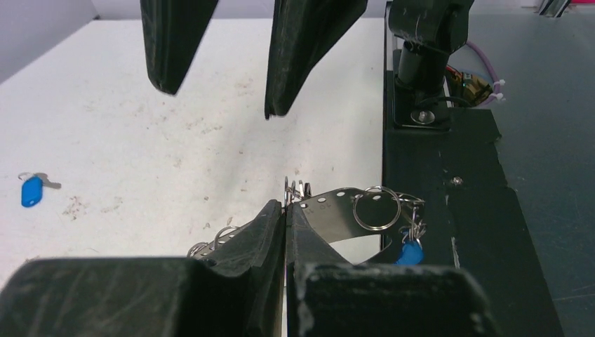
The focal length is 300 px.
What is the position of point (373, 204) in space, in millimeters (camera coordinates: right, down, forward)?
(38, 16, 146)

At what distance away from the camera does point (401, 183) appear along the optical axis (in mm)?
338

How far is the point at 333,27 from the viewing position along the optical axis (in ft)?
0.452

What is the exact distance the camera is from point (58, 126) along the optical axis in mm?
462

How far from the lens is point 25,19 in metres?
0.627

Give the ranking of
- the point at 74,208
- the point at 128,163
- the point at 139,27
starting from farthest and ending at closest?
the point at 139,27 > the point at 128,163 > the point at 74,208

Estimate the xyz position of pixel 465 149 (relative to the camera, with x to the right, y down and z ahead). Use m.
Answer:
(0.203, -0.027, 0.361)

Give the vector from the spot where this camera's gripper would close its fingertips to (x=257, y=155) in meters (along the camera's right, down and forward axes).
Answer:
(-0.043, -0.038, 0.236)

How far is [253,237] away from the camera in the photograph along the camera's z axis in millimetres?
95

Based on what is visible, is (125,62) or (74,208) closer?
(74,208)

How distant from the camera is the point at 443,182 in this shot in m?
0.333

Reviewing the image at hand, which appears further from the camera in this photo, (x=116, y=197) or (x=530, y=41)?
(x=530, y=41)

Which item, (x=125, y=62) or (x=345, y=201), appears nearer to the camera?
(x=345, y=201)

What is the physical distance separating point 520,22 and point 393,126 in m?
0.397

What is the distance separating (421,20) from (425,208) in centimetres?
21.2

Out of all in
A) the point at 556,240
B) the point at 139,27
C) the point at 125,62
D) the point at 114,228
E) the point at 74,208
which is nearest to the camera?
the point at 556,240

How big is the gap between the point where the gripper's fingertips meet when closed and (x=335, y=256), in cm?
6.9

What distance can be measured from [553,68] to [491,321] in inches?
23.31

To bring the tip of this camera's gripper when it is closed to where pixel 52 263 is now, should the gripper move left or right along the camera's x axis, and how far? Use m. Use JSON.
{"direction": "left", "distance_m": 0.022}

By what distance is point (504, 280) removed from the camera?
260 millimetres

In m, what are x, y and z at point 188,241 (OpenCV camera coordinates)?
(-0.111, 0.071, 0.312)

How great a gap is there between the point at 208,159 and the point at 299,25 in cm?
30.9

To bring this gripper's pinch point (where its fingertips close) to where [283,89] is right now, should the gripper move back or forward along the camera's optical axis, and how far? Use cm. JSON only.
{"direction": "back", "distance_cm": 3.9}

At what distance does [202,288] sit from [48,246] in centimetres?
38.4

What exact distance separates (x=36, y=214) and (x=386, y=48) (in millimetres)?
568

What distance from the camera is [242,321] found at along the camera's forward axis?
5.7 centimetres

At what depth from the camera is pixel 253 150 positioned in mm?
393
